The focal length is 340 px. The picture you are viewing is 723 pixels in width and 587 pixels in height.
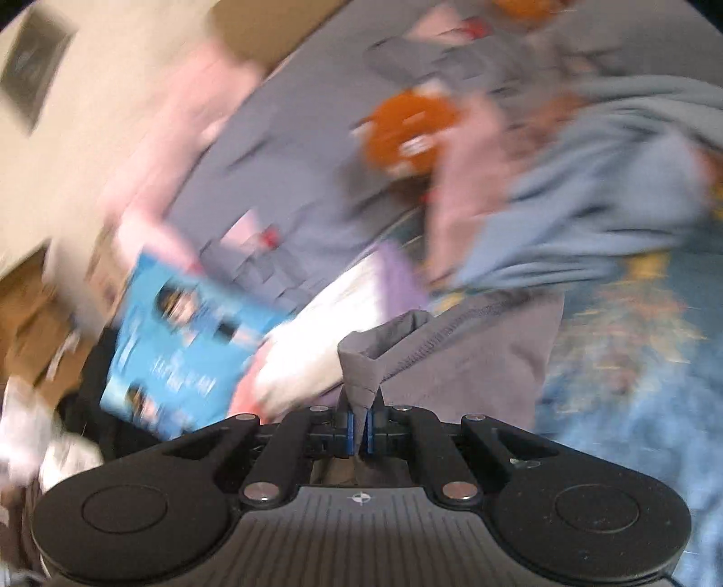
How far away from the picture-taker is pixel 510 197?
31.5 cm

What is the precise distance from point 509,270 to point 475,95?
299 mm

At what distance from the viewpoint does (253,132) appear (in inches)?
22.95

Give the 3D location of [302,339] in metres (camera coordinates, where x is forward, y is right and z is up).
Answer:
(0.435, -0.080, -0.032)

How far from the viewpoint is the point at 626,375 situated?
0.16m

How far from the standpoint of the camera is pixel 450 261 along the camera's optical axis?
1.213 feet

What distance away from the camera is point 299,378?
401 mm

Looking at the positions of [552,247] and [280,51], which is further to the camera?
[280,51]

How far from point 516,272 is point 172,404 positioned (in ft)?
2.22

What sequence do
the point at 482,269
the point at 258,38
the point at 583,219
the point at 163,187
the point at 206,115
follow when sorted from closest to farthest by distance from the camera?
the point at 583,219, the point at 482,269, the point at 258,38, the point at 206,115, the point at 163,187

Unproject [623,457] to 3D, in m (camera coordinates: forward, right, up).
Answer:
(0.129, 0.140, -0.077)

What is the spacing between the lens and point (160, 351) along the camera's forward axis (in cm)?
62.3

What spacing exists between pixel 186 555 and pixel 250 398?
0.44 meters

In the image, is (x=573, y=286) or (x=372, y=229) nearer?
(x=573, y=286)

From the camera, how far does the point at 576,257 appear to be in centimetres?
22.5

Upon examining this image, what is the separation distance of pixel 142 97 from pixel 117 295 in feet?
2.25

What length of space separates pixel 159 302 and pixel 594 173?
2.519 feet

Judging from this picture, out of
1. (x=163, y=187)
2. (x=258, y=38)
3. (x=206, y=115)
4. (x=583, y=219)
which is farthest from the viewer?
(x=163, y=187)

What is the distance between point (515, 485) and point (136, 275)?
80.9 cm

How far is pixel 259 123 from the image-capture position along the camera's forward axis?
573 millimetres

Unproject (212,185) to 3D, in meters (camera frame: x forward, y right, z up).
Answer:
(0.655, -0.337, 0.287)

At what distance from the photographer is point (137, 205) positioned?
0.67 metres

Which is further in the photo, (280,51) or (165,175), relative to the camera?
(165,175)
